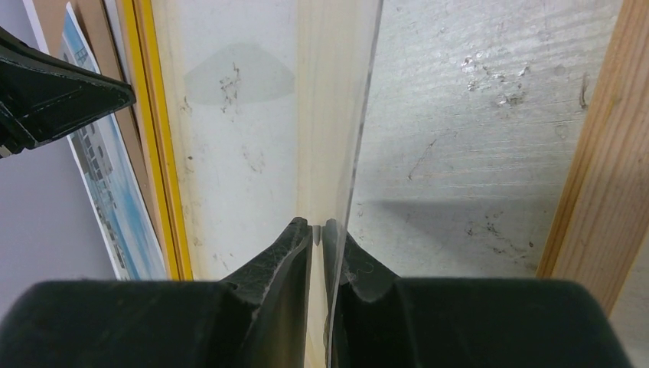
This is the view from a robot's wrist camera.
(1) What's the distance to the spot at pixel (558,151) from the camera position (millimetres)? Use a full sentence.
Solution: The camera sees the spot at pixel (558,151) at a depth of 105mm.
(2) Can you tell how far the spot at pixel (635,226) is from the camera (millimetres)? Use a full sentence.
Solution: The spot at pixel (635,226) appears at a camera distance of 96mm.
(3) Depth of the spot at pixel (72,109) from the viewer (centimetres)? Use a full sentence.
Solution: The z-distance from the camera to the spot at pixel (72,109) is 26.0cm.
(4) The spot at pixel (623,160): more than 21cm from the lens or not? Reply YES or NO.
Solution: NO.
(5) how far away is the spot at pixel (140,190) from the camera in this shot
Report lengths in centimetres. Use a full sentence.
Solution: The distance between the lens and the spot at pixel (140,190) is 39.7cm.
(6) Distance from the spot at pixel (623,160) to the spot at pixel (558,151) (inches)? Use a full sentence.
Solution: The spot at pixel (558,151) and the spot at pixel (623,160) sit about 0.6in from each other.
